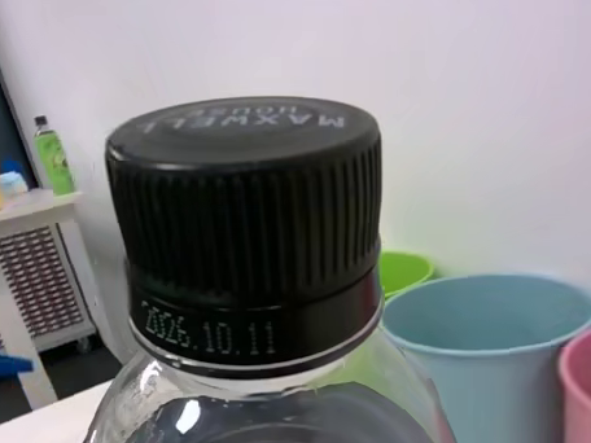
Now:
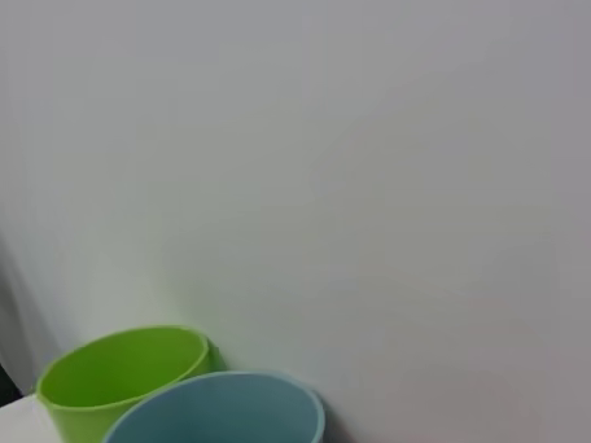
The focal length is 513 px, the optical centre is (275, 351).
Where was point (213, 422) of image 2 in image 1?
[451, 322]
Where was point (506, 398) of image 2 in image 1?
out of view
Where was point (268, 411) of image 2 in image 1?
[511, 308]
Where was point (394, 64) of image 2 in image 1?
out of view
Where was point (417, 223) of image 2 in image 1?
out of view
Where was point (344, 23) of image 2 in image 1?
out of view
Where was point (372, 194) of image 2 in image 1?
out of view
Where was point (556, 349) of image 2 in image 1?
out of view
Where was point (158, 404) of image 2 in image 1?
[409, 299]
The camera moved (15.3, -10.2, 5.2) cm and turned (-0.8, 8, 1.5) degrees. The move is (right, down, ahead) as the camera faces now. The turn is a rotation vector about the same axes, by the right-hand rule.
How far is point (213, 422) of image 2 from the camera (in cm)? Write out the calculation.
Same point in image 1: (451, 322)
Lens distortion: small
Without the rotation = (451, 322) rotated by (0.8, -8, -1.5) degrees = (373, 312)
Disparity in x = 373 - 213 = 160 px
Pixels from centre = 373 - 275 = 98 px
Depth = (focal length · move right - pixels from centre · move ahead) / disparity = (513 · 15.3 - 98 · 5.2) / 160 = (7848.9 - 509.6) / 160 = 7339.3 / 160 = 45.9 cm
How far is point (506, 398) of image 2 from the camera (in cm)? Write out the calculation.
Same point in image 1: out of view, so can't triangulate
Depth ≈ 26.5 cm
